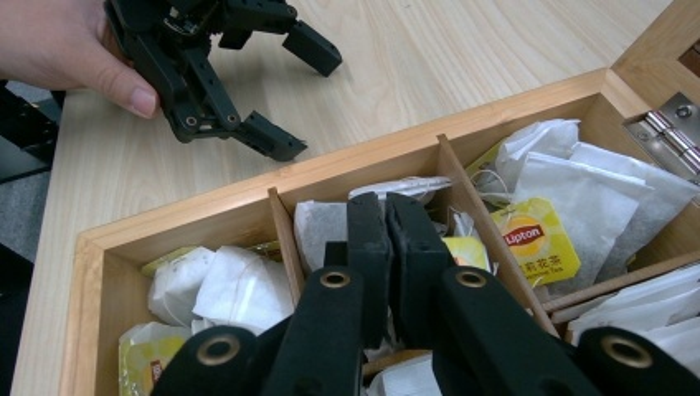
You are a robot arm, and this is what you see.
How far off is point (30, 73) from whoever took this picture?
20.0 cm.
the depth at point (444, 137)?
14.2 cm.
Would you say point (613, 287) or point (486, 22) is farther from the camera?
Point (486, 22).
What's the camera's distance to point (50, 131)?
113.2 cm.
